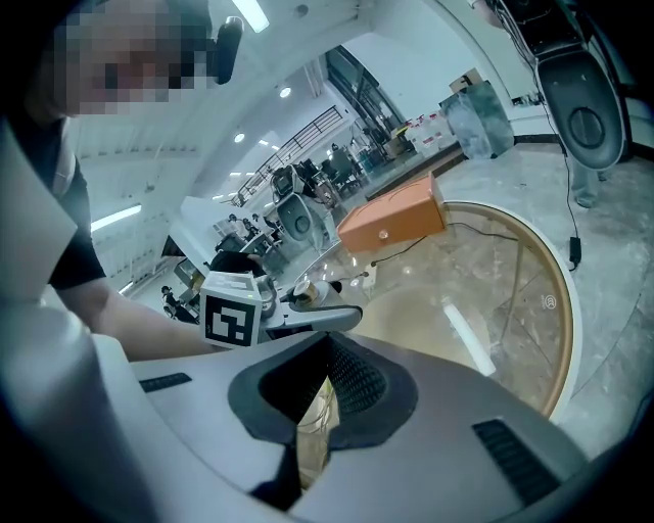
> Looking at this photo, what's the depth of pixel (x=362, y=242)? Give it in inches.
14.6 inches or so.
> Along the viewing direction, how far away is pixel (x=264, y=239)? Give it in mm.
Approximately 2792 millimeters.
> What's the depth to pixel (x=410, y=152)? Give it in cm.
It's 271.2 centimeters away.
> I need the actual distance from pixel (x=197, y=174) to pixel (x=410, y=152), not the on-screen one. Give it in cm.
About 455.2 centimeters apart.
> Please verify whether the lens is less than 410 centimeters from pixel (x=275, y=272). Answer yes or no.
yes
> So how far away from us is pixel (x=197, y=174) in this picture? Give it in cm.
Roughly 246.5 centimeters.
